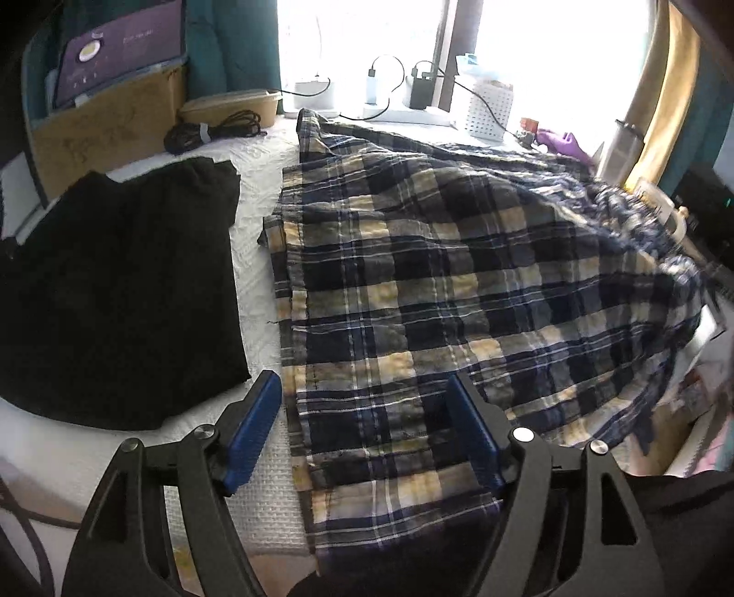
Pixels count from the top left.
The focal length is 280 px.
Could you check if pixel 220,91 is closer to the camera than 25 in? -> Yes.
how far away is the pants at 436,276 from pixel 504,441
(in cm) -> About 10 cm.
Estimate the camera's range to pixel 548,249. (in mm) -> About 152 mm.
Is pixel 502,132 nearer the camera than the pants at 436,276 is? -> No.
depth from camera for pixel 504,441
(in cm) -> About 7 cm.
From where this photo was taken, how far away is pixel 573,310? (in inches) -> About 6 in.
